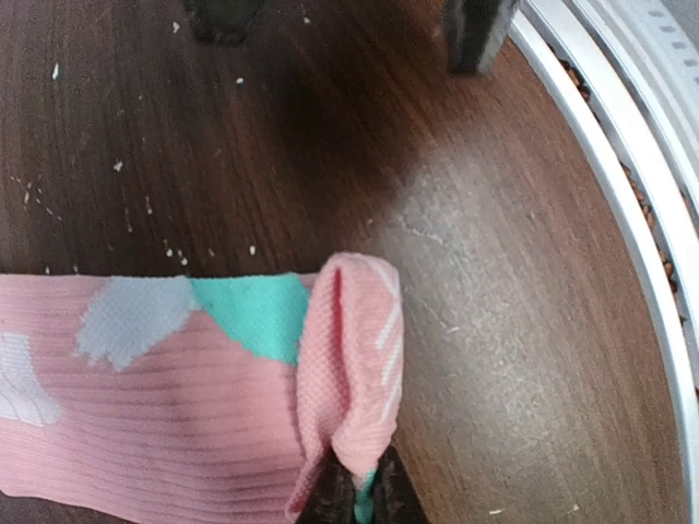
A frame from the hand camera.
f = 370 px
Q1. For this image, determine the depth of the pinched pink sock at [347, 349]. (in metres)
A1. 0.082 meters

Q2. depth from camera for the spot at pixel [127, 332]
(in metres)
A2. 0.096 meters

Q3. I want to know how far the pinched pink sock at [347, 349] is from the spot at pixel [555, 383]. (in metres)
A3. 0.072 meters

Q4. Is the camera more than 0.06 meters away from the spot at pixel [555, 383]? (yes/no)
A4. Yes

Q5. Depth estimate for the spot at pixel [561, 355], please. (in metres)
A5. 0.105 meters

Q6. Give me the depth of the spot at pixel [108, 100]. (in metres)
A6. 0.110 meters

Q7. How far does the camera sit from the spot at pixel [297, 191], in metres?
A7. 0.108 meters

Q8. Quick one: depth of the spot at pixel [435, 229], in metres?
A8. 0.108 meters

